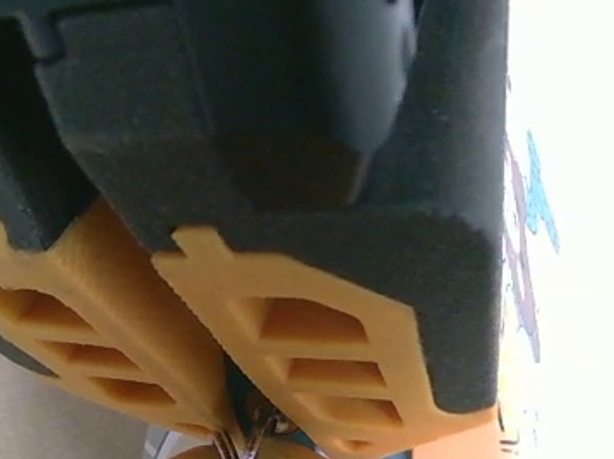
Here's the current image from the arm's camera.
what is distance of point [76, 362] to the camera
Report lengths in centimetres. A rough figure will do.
Approximately 8 centimetres
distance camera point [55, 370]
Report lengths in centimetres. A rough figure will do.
Approximately 8 centimetres
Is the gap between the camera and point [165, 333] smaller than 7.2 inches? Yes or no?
Yes
